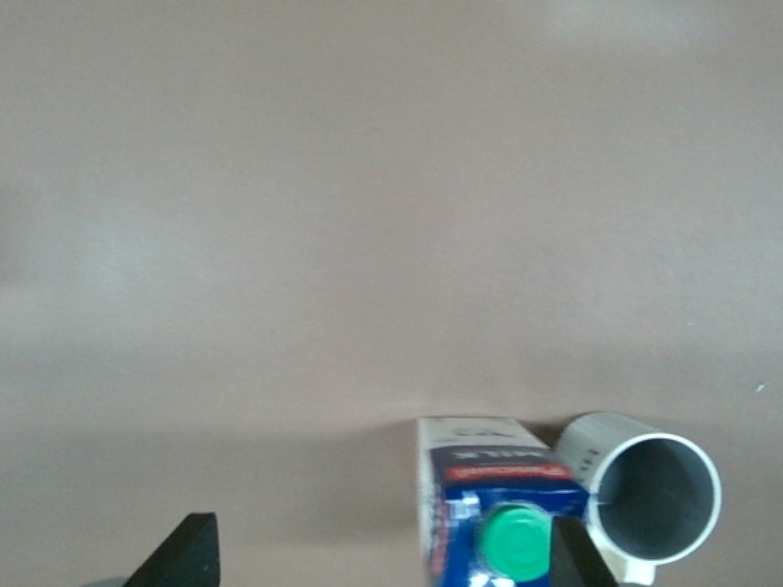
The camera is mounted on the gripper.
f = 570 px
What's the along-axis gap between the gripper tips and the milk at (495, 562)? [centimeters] approx. 6.9 centimeters
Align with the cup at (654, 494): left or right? right
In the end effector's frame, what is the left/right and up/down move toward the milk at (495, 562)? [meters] right: 0.042 meters / down: 0.039 meters
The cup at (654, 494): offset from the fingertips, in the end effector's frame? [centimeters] right: 18.2 centimeters / down: 7.5 centimeters / forward: 24.1 centimeters
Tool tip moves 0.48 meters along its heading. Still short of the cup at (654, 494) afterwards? no
